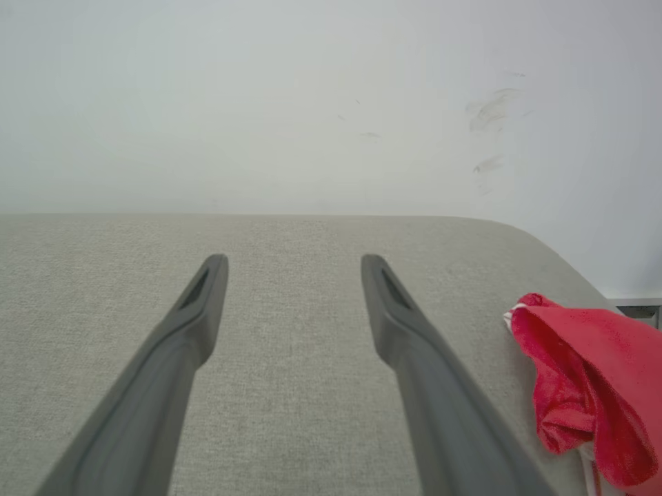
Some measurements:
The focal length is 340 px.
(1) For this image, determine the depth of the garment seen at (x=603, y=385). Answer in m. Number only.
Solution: 0.196
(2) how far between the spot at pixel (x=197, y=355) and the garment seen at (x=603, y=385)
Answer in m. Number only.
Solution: 0.223
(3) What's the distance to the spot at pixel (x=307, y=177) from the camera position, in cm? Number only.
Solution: 58.4
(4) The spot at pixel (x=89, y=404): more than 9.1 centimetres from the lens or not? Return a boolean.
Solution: true
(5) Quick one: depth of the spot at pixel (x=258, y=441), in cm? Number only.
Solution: 19.1
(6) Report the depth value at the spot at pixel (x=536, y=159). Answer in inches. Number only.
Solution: 23.6
